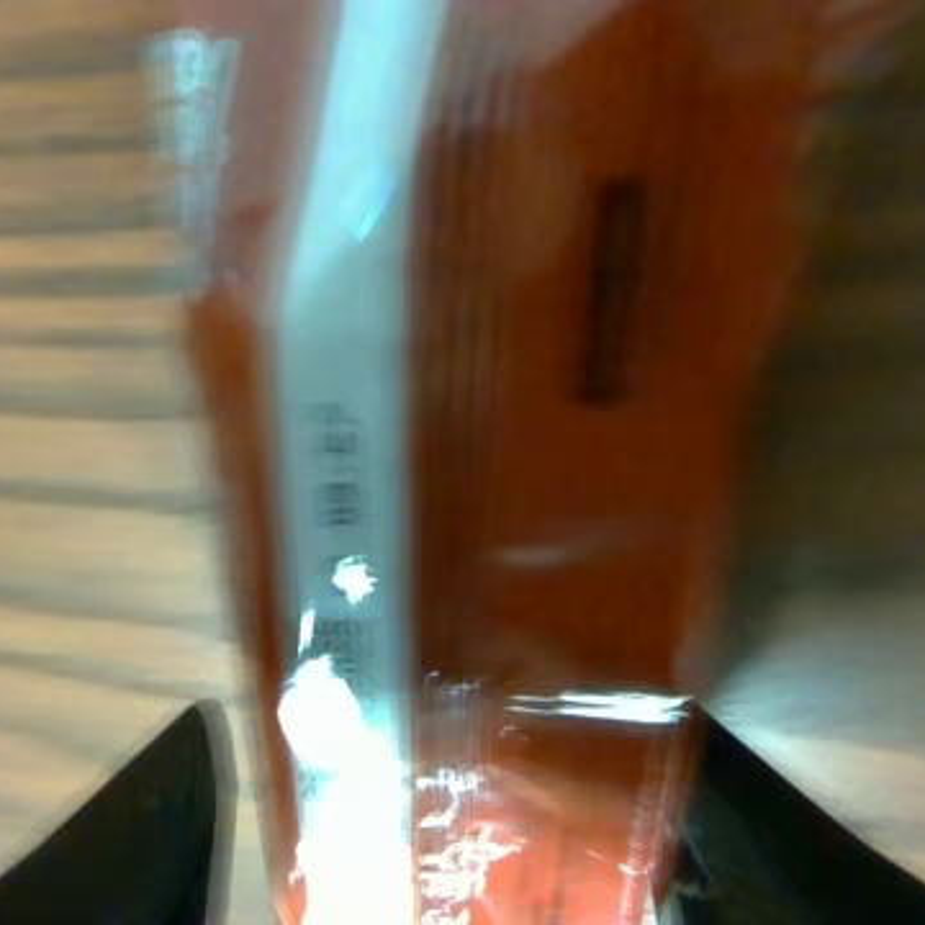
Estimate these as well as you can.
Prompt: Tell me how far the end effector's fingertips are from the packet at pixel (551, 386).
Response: 0.051 m.

